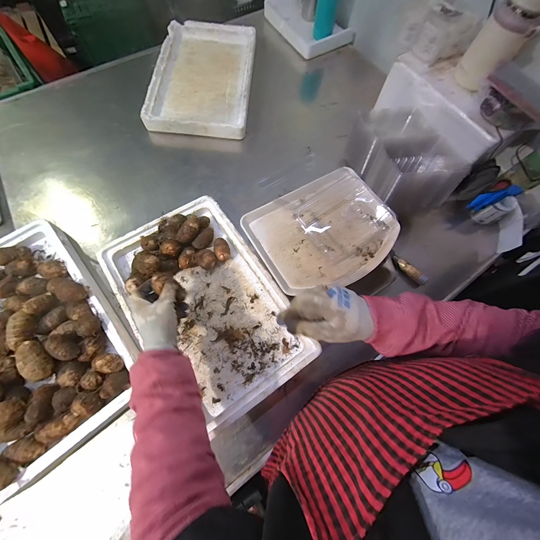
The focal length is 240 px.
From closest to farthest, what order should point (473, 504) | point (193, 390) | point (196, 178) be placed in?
point (473, 504), point (193, 390), point (196, 178)

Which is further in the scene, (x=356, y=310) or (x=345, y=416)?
(x=356, y=310)

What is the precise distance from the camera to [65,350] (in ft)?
1.476

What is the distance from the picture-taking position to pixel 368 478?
0.185 metres

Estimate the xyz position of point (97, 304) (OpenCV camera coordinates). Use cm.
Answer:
(-36.3, 7.1, 50.7)

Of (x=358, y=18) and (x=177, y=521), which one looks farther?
(x=358, y=18)

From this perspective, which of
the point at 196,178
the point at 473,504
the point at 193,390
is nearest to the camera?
the point at 473,504

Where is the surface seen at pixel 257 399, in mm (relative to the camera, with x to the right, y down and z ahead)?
(-24, 244, 456)

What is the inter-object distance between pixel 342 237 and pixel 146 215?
50.8 cm

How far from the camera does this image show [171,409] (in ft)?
1.073

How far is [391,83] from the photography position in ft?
2.318

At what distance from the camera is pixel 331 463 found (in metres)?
0.219

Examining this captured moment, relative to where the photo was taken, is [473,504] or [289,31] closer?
[473,504]

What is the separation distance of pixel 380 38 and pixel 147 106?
2.967ft

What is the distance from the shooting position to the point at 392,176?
541 millimetres

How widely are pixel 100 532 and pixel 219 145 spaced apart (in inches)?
37.34

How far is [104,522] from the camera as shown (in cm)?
46.0

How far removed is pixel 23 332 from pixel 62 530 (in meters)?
0.365

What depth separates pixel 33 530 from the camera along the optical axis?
429mm

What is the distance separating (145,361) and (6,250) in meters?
0.475

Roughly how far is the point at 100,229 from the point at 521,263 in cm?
106.7

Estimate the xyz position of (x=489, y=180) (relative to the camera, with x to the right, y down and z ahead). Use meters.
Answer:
(0.566, -0.232, 0.624)

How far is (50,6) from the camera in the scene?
141.3 cm
